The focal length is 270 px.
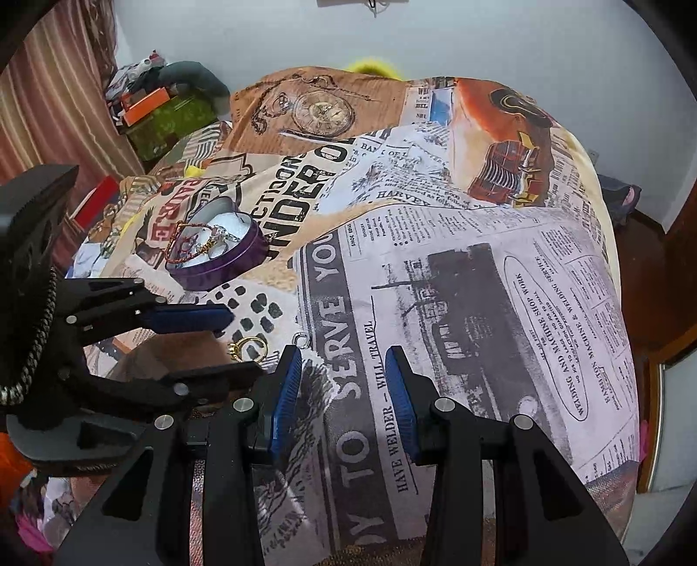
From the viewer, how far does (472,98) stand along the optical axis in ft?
1.419

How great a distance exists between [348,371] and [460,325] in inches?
3.01

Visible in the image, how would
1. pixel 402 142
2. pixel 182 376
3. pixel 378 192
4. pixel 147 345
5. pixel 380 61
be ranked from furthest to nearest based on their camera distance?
pixel 380 61 → pixel 402 142 → pixel 378 192 → pixel 147 345 → pixel 182 376

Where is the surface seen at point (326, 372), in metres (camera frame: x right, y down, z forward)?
(-0.007, 0.045, 0.138)

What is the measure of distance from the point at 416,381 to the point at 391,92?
671 millimetres

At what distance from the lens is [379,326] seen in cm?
15.6

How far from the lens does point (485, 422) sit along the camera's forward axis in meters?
0.069

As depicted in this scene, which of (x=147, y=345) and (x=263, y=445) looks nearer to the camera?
(x=263, y=445)

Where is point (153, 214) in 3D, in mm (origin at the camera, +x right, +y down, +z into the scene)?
(-265, -105, 305)

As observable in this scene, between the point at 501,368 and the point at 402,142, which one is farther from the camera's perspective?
the point at 402,142

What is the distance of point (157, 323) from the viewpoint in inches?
5.22

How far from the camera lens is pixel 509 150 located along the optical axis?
13.44 inches

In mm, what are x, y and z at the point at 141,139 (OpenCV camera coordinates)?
(-1226, -915, 1131)

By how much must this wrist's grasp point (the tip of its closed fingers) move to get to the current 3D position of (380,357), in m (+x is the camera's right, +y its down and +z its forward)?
(0.021, 0.002, 0.015)

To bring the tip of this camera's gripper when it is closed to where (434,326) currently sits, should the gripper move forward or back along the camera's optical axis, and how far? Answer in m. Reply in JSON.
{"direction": "forward", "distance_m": 0.028}

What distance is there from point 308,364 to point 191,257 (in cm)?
17.3

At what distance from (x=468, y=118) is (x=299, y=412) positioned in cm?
58.1

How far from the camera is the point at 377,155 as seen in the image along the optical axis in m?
0.311

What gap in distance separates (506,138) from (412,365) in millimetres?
454

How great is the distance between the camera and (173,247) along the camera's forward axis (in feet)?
0.772

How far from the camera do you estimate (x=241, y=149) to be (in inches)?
18.45

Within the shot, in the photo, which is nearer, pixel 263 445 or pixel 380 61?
pixel 263 445

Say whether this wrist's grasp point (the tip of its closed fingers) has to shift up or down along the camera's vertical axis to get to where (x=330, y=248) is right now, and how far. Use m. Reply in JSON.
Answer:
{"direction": "up", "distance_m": 0.064}

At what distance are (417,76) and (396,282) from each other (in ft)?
4.213

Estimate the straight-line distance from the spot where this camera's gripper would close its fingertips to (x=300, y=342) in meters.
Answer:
0.033

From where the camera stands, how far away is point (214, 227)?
251 millimetres

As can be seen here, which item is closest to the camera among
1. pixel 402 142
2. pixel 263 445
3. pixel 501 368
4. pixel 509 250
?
pixel 263 445
